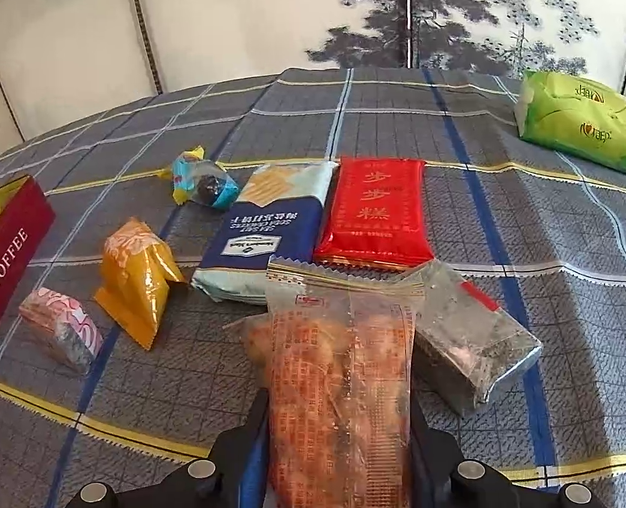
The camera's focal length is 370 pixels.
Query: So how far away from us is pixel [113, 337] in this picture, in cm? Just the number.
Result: 17.5
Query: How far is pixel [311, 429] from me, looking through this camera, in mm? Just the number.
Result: 91
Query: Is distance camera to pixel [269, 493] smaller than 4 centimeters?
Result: no
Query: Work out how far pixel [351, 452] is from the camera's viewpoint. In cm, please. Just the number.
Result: 8.6
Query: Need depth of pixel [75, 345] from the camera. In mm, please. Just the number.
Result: 153
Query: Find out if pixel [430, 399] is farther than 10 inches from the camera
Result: no
